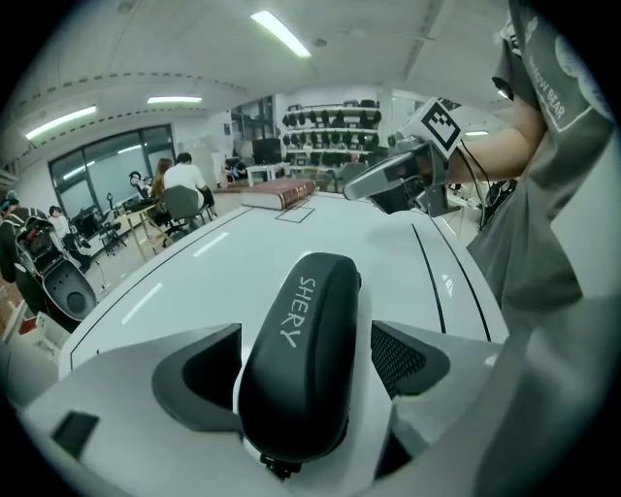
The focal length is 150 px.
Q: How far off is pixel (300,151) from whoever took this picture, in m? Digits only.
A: 2.721
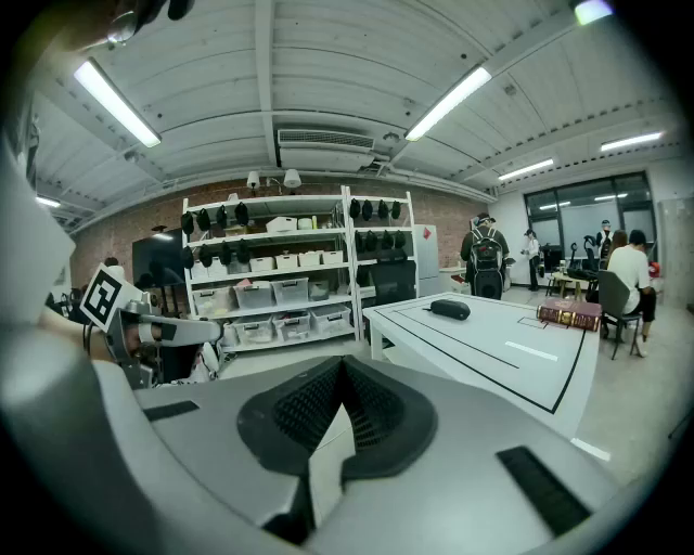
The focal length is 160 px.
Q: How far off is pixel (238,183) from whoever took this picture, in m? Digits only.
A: 2.152
